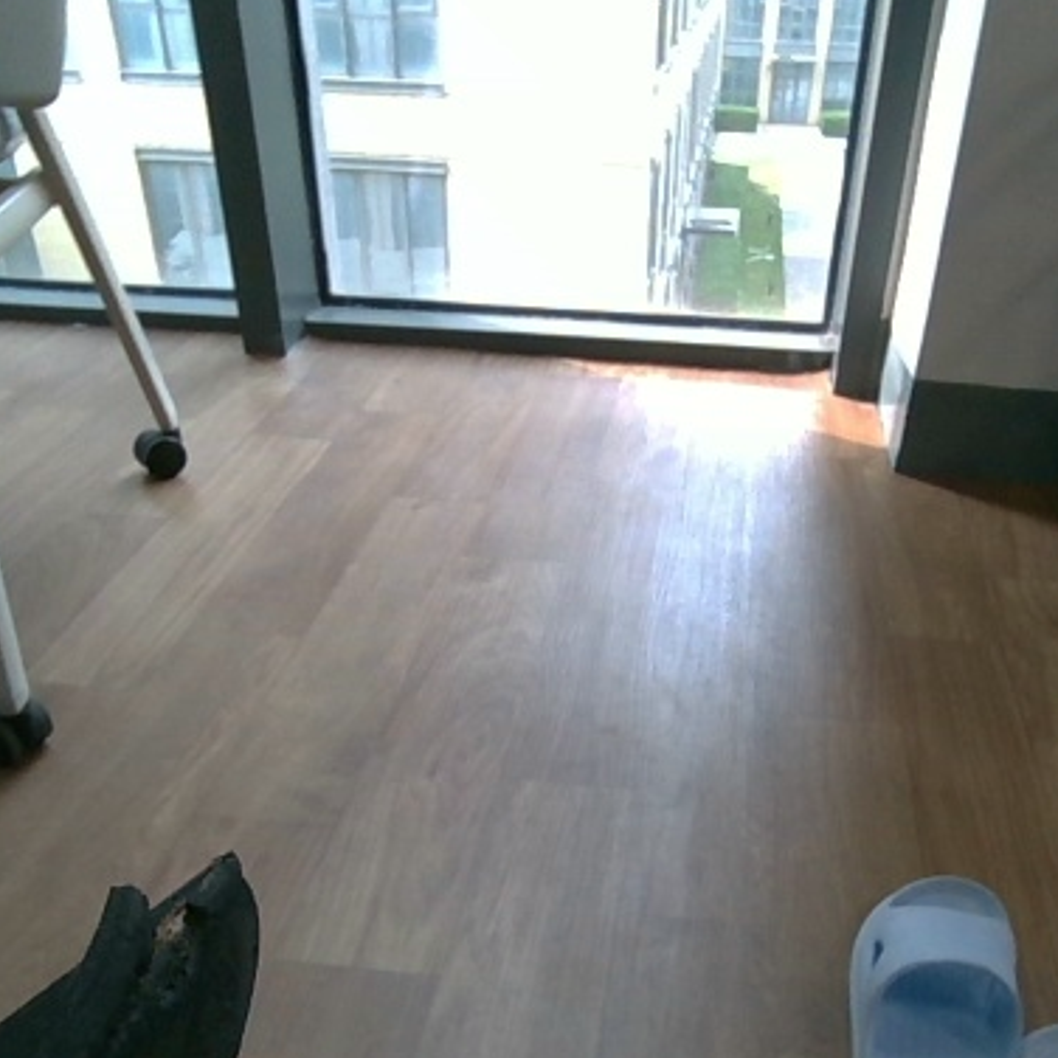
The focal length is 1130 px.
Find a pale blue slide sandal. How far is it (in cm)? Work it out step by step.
Position in the image: (935, 1011)
Edge pixels: (853, 1056), (1014, 1056)
Size in pixels = 1014 - 853 = 161 px
Real size: about 9.1 cm
Distance from the camera = focal length * real size / size in pixels = 1130 * 9.1 / 161 = 63.9 cm
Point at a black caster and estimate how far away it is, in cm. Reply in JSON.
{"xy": [12, 738], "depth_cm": 85.6}
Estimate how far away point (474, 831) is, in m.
0.817
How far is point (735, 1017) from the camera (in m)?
0.690
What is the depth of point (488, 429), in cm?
144.4
